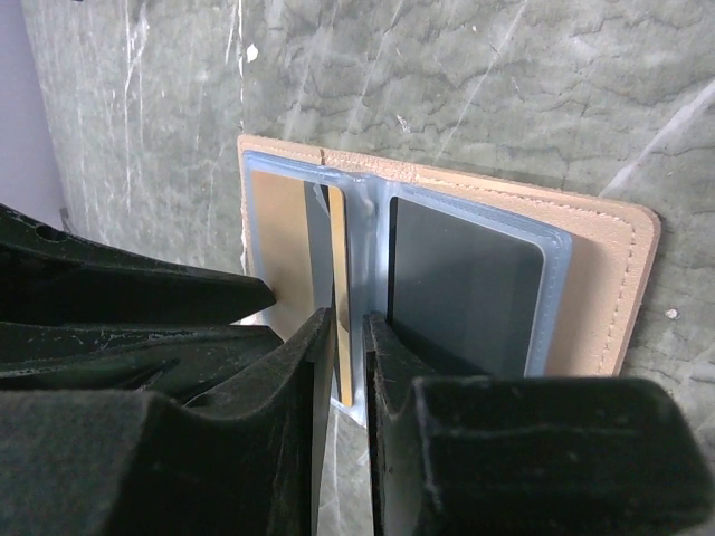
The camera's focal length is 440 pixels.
Distance from the surface at (476, 353) to the surface at (353, 370) in inches?
=> 2.4
From the camera's point of view, how much farther is the surface at (199, 64) than the surface at (353, 370) in inches?
=> 1.9
Is the surface at (476, 353) further away from the camera than the surface at (26, 239)? Reply YES or NO.
=> NO
distance camera the surface at (472, 182)
[inches]
=> 4.2
Check whether the distance from the camera to the surface at (187, 66) exceeds 14 inches. Reply YES or NO.
=> NO
Checking: how far is the surface at (150, 99) from my camera right now in inches?
=> 10.5
